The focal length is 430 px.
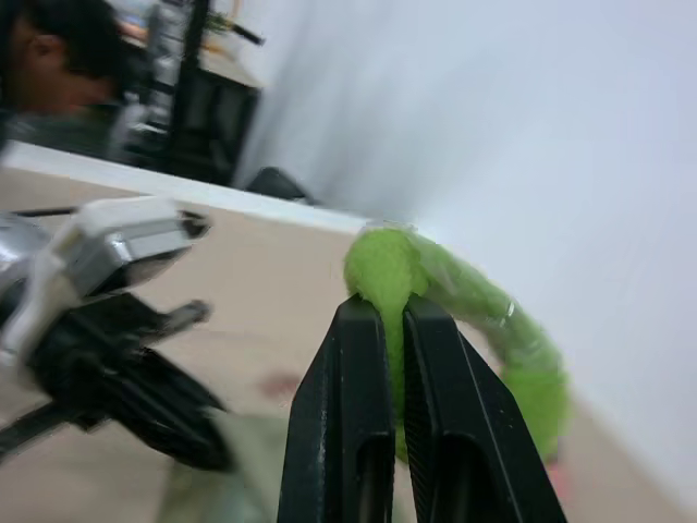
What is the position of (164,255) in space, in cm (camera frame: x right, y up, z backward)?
(-7.4, 0.3, -17.8)

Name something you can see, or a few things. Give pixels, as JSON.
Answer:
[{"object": "person", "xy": [56, 67]}, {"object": "keychain", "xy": [436, 294]}]

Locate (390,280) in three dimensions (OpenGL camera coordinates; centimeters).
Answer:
(1.0, -0.4, -8.9)

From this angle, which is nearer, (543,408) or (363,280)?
(363,280)

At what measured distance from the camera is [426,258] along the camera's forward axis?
0.335ft

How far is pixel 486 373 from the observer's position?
6.9 centimetres

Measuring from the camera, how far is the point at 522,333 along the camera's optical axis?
0.120 meters

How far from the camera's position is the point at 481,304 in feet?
0.375

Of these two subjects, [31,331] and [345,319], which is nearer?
[345,319]

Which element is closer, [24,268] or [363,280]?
[363,280]

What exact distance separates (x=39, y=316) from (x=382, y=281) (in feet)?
0.538

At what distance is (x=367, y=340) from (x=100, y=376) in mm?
159

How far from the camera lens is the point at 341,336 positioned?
72 millimetres

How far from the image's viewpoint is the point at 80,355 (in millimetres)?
181

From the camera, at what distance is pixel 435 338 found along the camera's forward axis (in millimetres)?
74

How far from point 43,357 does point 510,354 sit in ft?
0.611

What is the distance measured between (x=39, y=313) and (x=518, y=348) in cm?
18.6

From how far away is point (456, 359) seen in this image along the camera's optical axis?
0.070 meters
